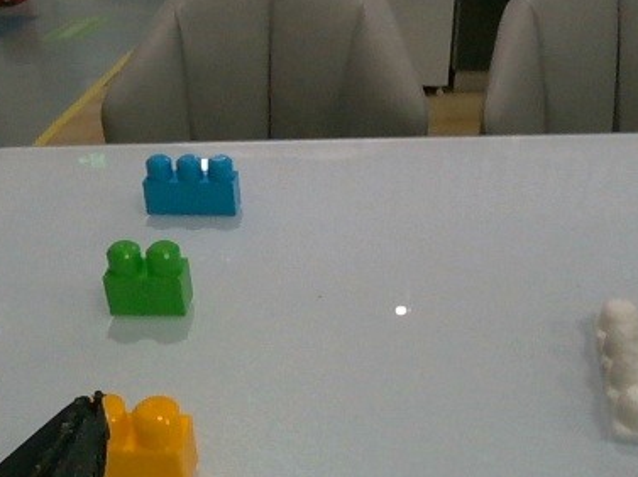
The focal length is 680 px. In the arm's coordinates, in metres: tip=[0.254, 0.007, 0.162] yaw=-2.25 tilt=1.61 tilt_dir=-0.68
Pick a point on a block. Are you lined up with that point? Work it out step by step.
Block: at (148, 445)
Where the gripper would land if lowered straight down: below the image
Gap right in the image ≈ -0.090 m
Gap up in the image ≈ 0.200 m
Image right, in the arm's axes = (cos(yaw), sin(yaw)) = (cos(-2.25), sin(-2.25)) = (-0.628, -0.778)
Image up, in the arm's axes = (-sin(yaw), cos(yaw)) = (0.778, -0.628)
Move = gap right × image right + gap up × image up = -0.090 × (-0.628, -0.778) + 0.200 × (0.778, -0.628) = (0.212, -0.056) m
Target = tip + move = (0.254, 0.007) + (0.212, -0.056) = (0.466, -0.049) m
Length of the move = √(0.212² + (-0.056)²) = 0.219 m
Lined up (within 0.02 m)? 0.219 ≥ 0.02, so no
